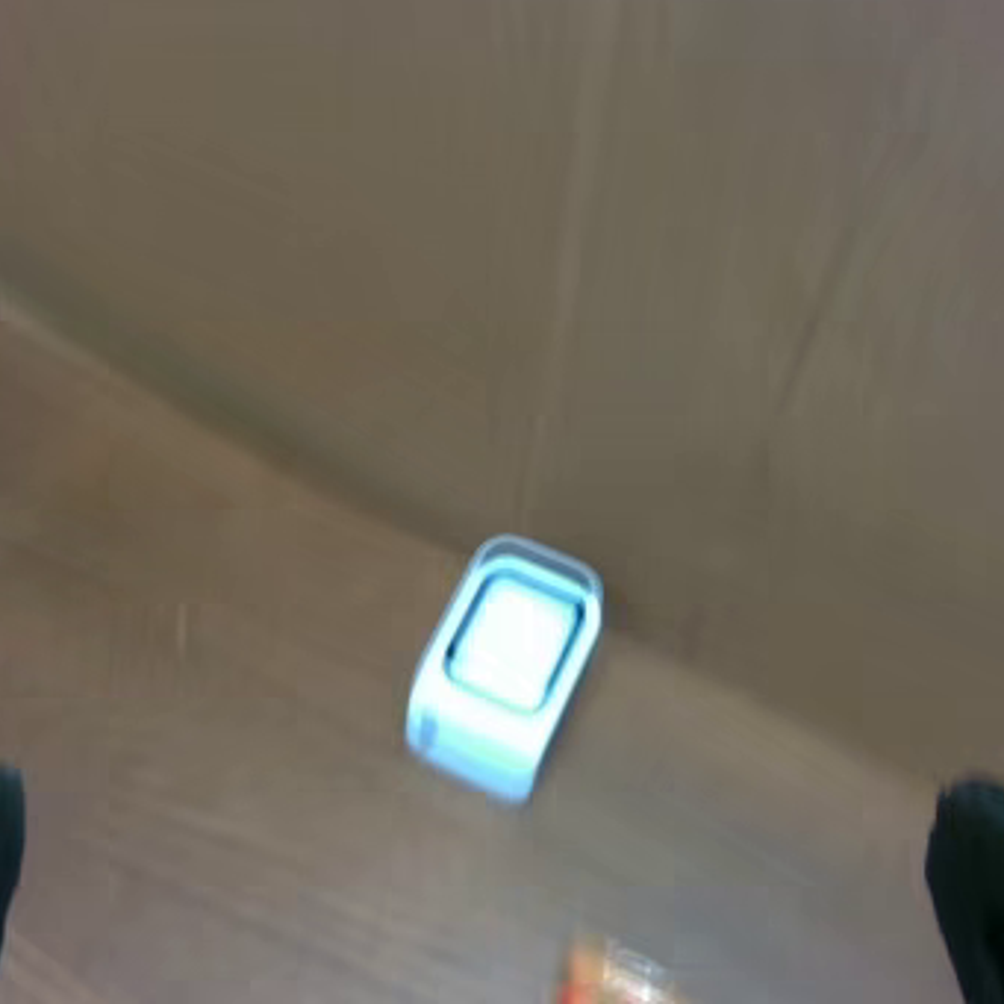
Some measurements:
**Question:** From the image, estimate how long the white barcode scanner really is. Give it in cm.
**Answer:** 16 centimeters

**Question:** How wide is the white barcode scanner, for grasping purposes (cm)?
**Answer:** 10 centimeters

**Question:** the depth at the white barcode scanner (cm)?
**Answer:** 60 centimeters

